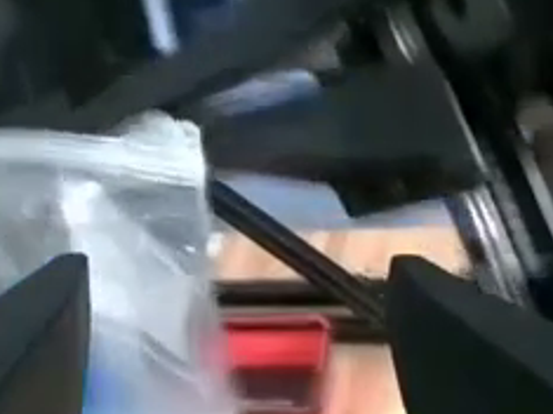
In camera coordinates, the spot at pixel (485,137) has a depth of 16.5 cm.
The depth of the spot at pixel (337,123) is 16.0 cm.
Looking through the camera, the spot at pixel (163,41) is about 335.9 cm away.
